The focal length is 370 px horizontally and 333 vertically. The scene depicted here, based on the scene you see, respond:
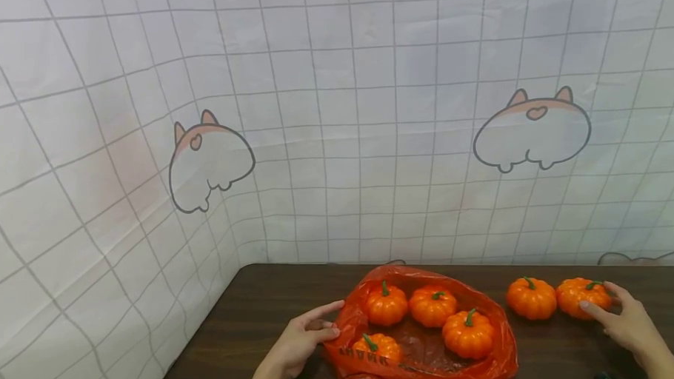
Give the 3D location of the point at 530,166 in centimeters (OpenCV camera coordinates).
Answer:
(37.2, -4.9, 66.9)

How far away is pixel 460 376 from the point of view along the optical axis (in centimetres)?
46.8

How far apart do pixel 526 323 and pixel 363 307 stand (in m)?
0.292

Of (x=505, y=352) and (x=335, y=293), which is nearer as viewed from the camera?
(x=505, y=352)

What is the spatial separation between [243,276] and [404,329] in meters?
0.396

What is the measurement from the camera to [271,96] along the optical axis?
2.185ft

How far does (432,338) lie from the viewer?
0.607 meters

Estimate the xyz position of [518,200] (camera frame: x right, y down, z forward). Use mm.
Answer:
(370, 25, 713)

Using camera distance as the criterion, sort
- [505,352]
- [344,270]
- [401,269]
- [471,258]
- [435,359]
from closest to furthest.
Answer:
[505,352] → [435,359] → [401,269] → [471,258] → [344,270]

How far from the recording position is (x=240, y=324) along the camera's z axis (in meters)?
0.706

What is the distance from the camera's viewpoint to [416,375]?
48.2 centimetres

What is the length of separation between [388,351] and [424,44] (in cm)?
53.7

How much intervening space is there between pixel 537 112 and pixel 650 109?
0.199 meters

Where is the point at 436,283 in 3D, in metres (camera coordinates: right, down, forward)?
(0.174, 0.183, 0.630)

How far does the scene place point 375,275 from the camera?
0.649 m

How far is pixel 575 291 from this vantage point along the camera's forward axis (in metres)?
0.587

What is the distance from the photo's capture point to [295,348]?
21.13 inches

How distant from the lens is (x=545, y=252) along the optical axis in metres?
0.771

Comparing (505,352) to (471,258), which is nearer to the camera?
(505,352)

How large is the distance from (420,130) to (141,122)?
0.430m

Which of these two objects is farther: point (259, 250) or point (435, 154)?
point (259, 250)

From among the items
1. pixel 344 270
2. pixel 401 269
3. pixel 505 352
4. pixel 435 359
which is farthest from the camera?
pixel 344 270

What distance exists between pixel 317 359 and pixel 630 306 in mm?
495
